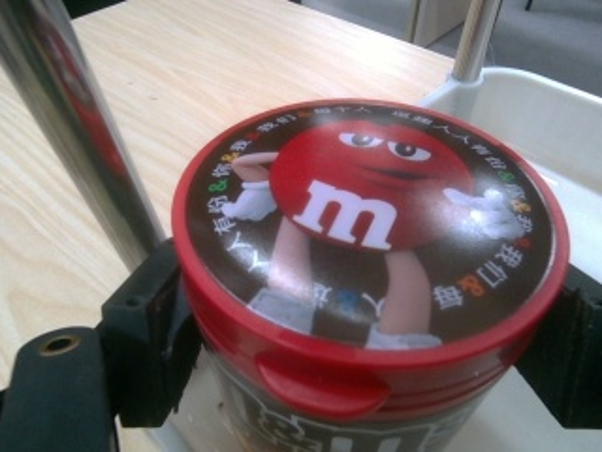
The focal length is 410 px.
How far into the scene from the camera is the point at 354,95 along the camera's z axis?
0.323m

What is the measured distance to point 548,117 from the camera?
20.0 centimetres

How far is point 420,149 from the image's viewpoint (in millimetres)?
81

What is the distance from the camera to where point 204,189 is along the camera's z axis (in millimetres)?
72

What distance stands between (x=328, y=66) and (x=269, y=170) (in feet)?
1.002

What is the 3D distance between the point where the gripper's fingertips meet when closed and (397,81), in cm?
26.6

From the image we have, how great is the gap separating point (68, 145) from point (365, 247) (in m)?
0.056

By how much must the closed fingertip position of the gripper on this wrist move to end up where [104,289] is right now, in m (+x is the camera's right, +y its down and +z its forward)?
(-0.111, 0.026, 0.099)

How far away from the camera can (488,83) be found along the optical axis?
20.3 cm

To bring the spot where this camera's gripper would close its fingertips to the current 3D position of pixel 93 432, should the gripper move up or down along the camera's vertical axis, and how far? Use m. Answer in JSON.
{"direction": "down", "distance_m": 0.018}

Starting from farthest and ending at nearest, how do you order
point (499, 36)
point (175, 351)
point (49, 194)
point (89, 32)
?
point (499, 36) → point (89, 32) → point (49, 194) → point (175, 351)

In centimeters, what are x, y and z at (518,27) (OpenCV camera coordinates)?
(102.7, -93.7, 190.3)

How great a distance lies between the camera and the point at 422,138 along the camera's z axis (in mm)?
84

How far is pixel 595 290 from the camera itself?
70 millimetres

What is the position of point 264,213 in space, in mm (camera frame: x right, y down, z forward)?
(-6, -2, 67)

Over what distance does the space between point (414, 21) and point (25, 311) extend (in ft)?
5.672

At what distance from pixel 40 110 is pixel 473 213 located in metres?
0.075

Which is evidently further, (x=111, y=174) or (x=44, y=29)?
(x=111, y=174)

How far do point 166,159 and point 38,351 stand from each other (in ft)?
0.751

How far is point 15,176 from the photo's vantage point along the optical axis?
267 millimetres

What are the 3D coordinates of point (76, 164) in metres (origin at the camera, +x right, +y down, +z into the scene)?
(-0.042, -0.012, 0.077)

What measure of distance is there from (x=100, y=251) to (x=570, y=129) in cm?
25.1

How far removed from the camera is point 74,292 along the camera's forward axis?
21.0 centimetres

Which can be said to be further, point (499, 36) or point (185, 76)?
point (499, 36)

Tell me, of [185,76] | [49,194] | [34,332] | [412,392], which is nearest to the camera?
[412,392]

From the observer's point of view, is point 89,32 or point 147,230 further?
point 89,32

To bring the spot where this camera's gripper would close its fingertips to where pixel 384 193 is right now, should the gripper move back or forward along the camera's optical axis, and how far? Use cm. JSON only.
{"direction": "back", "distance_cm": 4.1}
